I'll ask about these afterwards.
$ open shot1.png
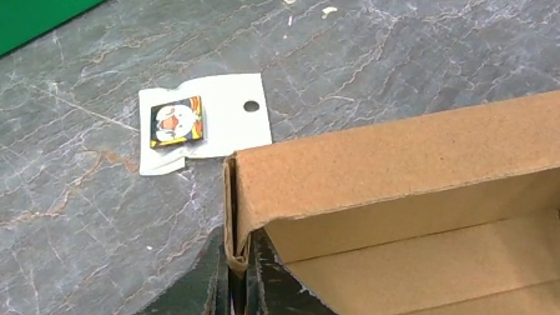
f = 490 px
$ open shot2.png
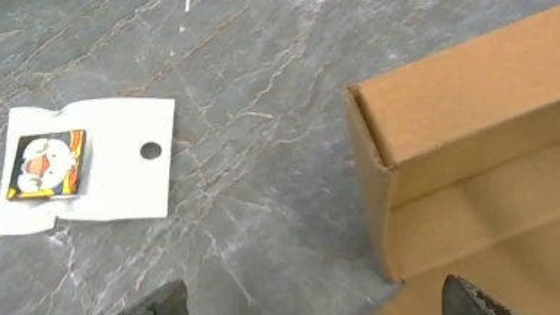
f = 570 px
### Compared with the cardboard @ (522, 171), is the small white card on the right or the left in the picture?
Left

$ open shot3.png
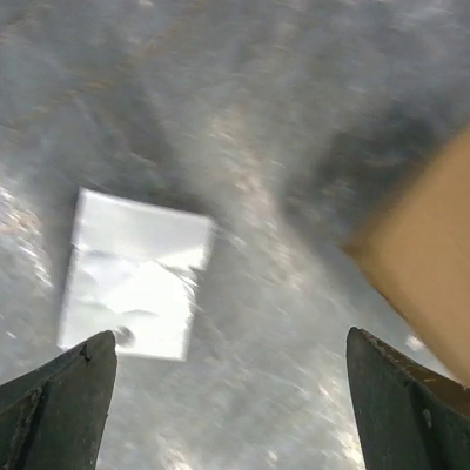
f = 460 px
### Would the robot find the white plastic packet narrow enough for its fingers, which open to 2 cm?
No

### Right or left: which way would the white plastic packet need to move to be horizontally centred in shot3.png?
Right

